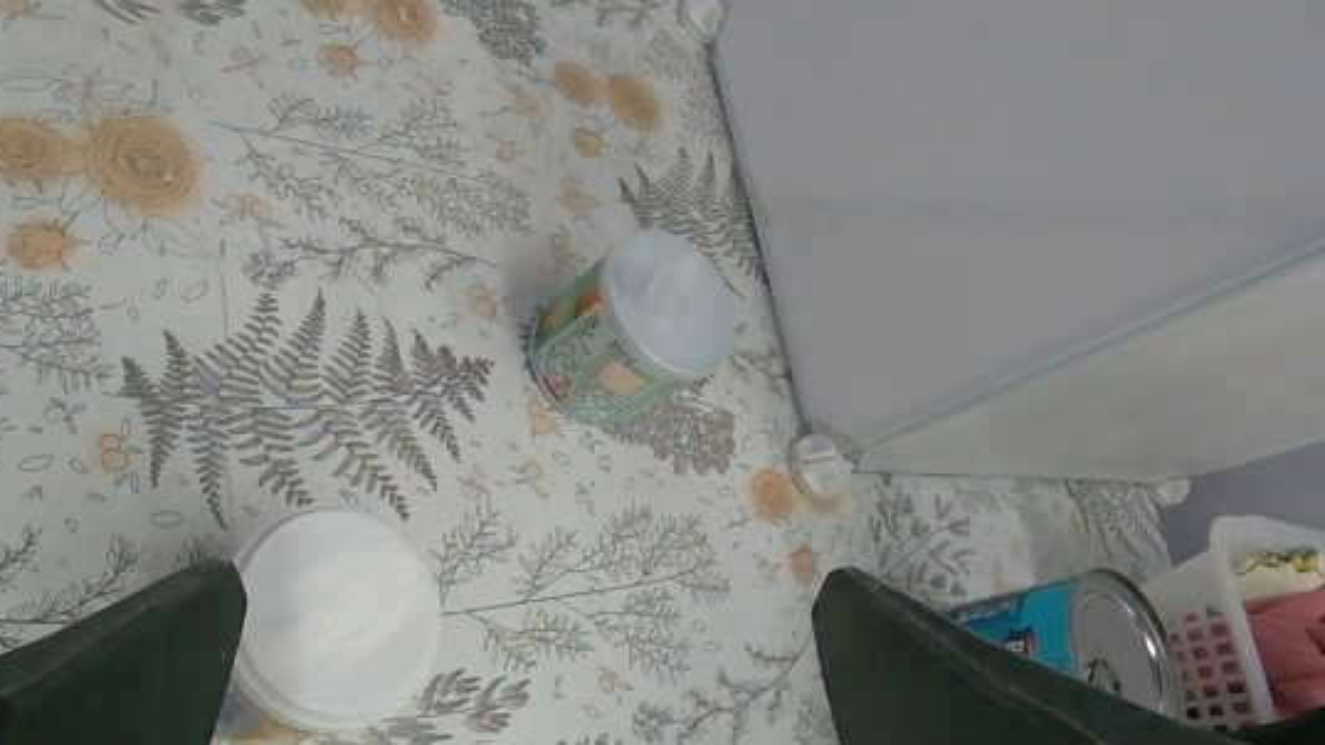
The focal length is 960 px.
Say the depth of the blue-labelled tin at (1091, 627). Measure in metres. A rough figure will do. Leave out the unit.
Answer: 0.42
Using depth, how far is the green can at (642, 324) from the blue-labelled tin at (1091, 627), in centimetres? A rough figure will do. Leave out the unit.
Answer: 24
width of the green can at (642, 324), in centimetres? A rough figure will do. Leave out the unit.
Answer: 6
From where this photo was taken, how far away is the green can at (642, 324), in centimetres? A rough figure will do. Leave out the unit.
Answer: 39
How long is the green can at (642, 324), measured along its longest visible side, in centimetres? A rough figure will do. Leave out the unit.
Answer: 9
